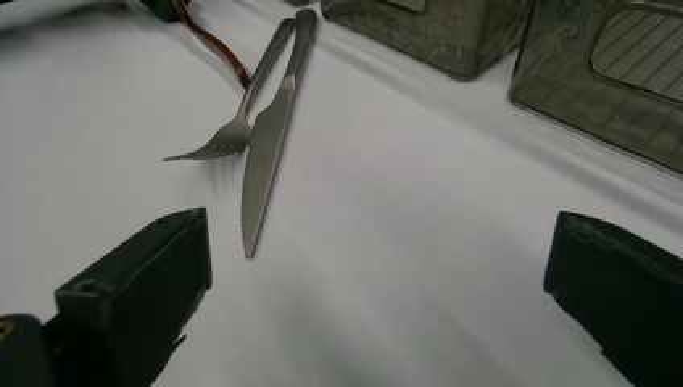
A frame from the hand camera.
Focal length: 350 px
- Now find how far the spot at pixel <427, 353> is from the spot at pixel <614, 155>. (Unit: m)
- 0.128 m
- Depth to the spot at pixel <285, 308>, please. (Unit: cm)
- 13.6 cm
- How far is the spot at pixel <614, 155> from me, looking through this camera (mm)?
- 161 mm
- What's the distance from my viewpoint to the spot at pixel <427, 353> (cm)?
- 11.8 cm
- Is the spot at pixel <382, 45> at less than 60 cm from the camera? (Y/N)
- Y
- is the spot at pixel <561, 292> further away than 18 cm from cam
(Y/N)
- N
